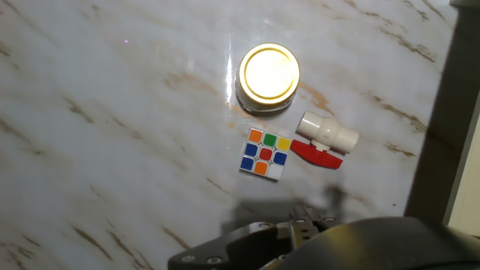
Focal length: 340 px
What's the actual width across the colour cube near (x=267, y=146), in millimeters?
It's about 54 millimeters across.
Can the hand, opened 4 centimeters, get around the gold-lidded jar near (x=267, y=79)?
No
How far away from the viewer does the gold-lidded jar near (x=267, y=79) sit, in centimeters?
Looks like 39.3 centimeters.
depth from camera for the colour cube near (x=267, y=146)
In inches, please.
Estimated at 16.8 inches.
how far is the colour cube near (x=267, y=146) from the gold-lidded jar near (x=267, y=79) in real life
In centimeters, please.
Looks like 8.5 centimeters.
